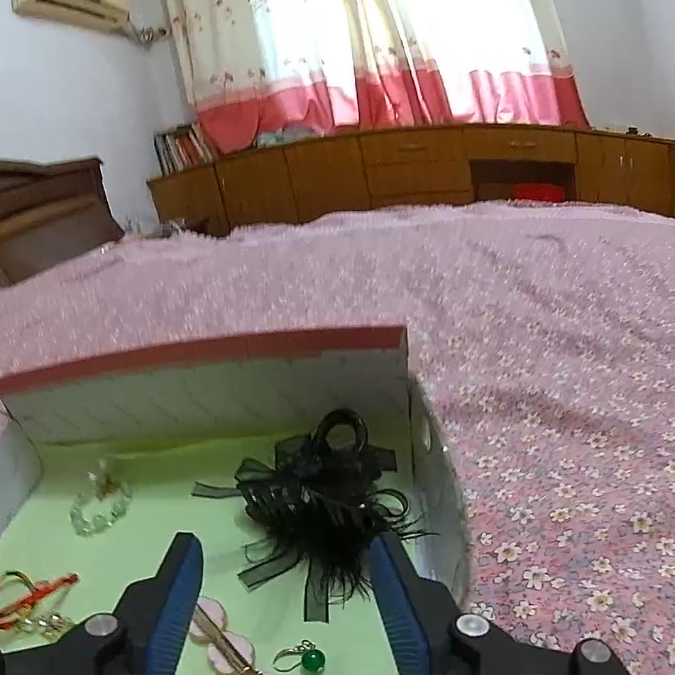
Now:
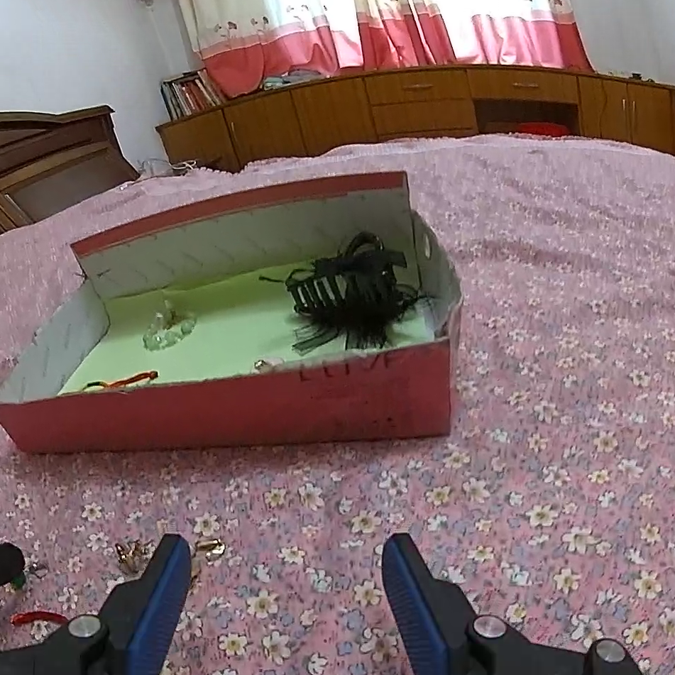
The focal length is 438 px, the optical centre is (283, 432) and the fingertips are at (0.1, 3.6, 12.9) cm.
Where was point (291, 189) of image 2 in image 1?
[245, 345]
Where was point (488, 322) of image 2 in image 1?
[498, 552]
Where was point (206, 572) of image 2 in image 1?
out of view
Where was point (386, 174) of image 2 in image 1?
[377, 330]
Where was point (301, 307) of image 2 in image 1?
[254, 513]
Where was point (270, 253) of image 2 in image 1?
[222, 419]
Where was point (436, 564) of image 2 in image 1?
out of view
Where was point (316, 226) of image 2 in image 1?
[281, 392]
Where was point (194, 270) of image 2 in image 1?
[132, 427]
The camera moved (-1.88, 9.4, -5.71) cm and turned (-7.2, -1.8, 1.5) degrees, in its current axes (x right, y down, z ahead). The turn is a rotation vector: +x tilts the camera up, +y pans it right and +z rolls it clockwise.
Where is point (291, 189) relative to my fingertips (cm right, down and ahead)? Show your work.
Same point in image 1: (245, 345)
Lens distortion: too large to triangulate
Depth ≈ 26.2 cm
Right of the camera ≈ 0.5 cm
Down from the camera ≈ -16.4 cm
Offset = (right, down, depth) − fingertips = (0.5, -16.4, 26.2) − (0.1, 3.6, 12.9) = (0.4, -20.0, 13.3) cm
If I closed now, would that point be between the fingertips? no
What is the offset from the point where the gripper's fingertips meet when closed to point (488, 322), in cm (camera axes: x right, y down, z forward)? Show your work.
Same point in image 1: (498, 552)
Lens distortion: too large to triangulate
Depth ≈ 23.3 cm
Right of the camera ≈ 12.1 cm
Down from the camera ≈ -6.5 cm
Offset = (right, down, depth) − fingertips = (12.1, -6.5, 23.3) − (0.1, 3.6, 12.9) = (12.0, -10.1, 10.4) cm
If I closed now, would that point be between the fingertips? no
